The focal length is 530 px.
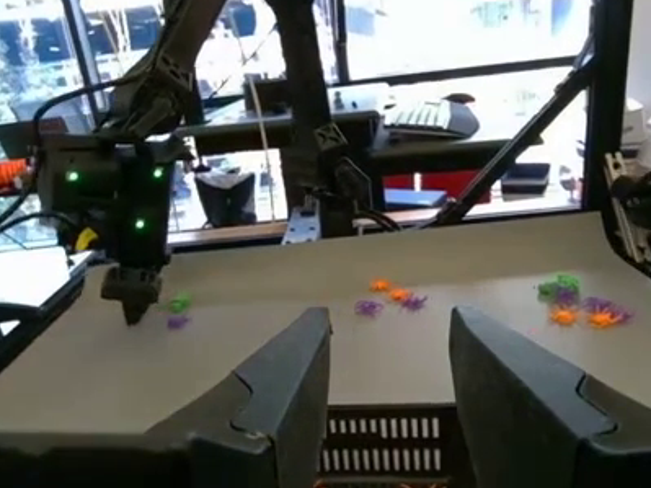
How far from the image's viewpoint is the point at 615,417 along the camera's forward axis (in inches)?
2.45

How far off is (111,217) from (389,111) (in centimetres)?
89.8

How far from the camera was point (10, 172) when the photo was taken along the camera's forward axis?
201.4 cm

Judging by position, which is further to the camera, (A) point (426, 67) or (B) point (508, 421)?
(A) point (426, 67)

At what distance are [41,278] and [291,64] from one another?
310.5 cm

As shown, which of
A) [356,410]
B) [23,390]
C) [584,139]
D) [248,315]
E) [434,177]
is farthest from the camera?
[434,177]

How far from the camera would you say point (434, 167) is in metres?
1.111

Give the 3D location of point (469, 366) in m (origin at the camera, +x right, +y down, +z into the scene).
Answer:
(0.025, 0.021, 0.091)

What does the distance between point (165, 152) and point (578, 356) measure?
0.445 metres

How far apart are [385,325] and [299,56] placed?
0.347 metres

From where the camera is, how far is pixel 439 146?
1109mm

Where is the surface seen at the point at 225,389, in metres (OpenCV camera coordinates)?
(-0.014, 0.020, 0.073)

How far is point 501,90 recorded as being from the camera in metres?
3.248

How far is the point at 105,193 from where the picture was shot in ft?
1.687

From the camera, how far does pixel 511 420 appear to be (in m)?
0.074

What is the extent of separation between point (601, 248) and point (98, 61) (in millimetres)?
3350

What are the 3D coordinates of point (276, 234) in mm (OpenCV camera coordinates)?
(-75, -15, 819)

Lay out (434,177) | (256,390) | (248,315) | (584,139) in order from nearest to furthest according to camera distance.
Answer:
(256,390)
(248,315)
(584,139)
(434,177)

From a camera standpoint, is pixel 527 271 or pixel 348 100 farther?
pixel 348 100

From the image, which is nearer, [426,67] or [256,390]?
[256,390]

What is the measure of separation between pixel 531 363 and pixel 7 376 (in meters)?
0.599

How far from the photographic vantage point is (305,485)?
0.079 meters

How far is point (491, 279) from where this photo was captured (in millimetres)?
634
